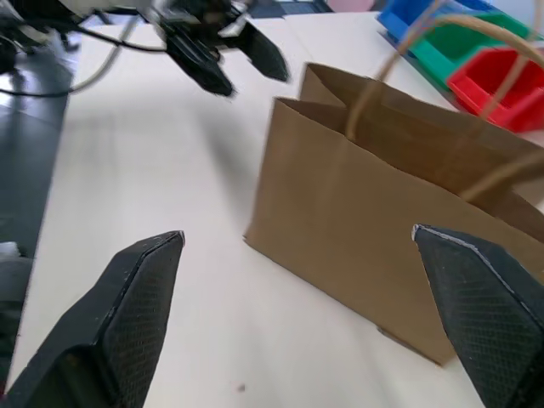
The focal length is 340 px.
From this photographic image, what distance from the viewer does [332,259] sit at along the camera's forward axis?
26.7 centimetres

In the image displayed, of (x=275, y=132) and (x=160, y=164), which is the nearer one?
(x=275, y=132)

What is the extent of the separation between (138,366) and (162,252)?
0.087 ft

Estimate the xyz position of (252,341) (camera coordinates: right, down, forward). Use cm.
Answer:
(-1.2, 11.0, 26.8)

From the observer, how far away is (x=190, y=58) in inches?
10.46

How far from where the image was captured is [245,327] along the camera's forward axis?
0.275 metres

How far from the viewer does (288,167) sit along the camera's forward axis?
243 mm

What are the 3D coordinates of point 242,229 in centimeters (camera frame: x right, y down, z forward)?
(-2.5, 2.6, 33.4)

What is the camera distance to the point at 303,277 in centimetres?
30.3

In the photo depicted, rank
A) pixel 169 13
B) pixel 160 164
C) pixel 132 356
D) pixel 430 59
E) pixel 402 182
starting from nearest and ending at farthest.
pixel 132 356
pixel 402 182
pixel 169 13
pixel 160 164
pixel 430 59

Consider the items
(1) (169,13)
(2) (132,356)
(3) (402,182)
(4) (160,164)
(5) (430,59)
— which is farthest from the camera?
(5) (430,59)

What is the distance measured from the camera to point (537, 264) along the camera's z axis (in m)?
0.171

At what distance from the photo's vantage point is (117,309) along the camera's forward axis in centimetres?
6.1

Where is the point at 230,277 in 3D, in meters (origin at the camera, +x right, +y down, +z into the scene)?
(-0.033, 0.066, 0.302)

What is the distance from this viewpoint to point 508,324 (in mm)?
63

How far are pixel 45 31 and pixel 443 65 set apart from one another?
585mm

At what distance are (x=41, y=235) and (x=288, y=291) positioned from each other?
0.239 meters

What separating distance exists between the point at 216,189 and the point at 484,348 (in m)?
0.313

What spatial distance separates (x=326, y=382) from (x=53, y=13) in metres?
0.405

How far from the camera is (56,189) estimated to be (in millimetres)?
347

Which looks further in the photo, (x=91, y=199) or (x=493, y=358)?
(x=91, y=199)

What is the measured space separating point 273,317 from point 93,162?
0.855 feet

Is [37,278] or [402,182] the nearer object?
[402,182]
